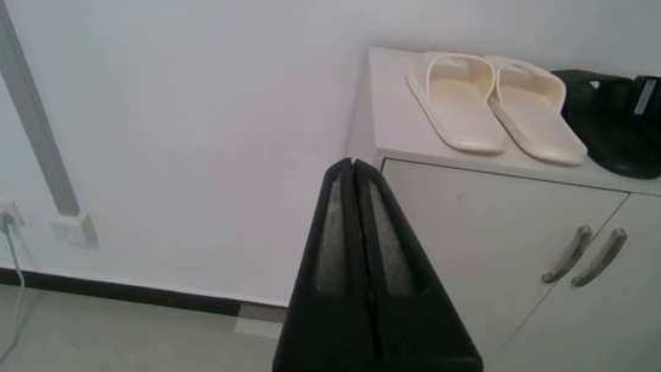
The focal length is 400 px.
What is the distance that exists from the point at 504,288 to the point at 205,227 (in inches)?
20.15

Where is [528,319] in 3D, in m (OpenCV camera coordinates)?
(0.228, 0.154, 0.456)

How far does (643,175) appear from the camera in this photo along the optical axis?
1.119 ft

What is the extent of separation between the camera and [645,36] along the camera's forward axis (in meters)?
0.515

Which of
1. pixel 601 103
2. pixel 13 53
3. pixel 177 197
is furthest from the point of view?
pixel 177 197

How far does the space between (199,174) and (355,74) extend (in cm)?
30.3

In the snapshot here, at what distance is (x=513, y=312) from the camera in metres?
0.449

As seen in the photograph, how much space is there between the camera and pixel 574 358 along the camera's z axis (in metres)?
0.503

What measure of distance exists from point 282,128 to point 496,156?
337 mm

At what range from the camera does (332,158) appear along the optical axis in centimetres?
61.5

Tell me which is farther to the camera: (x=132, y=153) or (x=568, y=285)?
(x=132, y=153)

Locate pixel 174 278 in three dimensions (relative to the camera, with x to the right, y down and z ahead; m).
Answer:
(-0.329, 0.193, 0.813)

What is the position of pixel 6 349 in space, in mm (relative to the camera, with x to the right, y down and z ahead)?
(-645, 326, 754)

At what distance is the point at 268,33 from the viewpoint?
0.509m

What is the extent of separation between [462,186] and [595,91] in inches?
8.65

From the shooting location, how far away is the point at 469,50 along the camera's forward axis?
52.2 cm

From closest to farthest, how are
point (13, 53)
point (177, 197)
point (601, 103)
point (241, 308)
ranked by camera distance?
1. point (601, 103)
2. point (13, 53)
3. point (177, 197)
4. point (241, 308)

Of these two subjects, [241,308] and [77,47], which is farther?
[241,308]

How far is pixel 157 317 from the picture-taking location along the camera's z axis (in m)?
0.842

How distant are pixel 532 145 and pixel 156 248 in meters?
0.681

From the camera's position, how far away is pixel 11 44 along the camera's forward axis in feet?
1.686

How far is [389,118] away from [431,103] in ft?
0.155

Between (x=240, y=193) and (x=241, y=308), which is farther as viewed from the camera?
(x=241, y=308)
